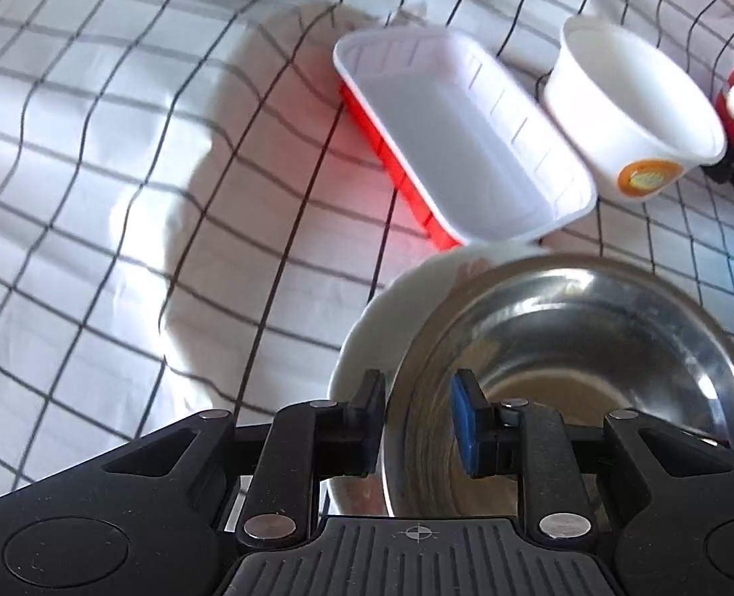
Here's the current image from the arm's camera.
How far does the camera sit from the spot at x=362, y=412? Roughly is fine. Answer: The spot at x=362, y=412 is at a depth of 107 mm.
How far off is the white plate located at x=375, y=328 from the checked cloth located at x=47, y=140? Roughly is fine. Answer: The white plate located at x=375, y=328 lies at a distance from the checked cloth located at x=47, y=140 of about 210 mm.
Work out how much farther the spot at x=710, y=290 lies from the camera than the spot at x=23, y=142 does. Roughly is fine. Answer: The front-to-back separation from the spot at x=23, y=142 back to the spot at x=710, y=290 is 90 mm.
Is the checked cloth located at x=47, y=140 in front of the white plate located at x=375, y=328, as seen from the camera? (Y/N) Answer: N.
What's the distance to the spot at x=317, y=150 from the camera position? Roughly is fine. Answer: The distance from the camera to the spot at x=317, y=150 is 284 mm.
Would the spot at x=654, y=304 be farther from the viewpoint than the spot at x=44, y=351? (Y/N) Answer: N.
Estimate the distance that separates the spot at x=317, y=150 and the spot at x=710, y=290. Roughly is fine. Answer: Going straight from the spot at x=317, y=150 to the spot at x=710, y=290 covers 306 mm.
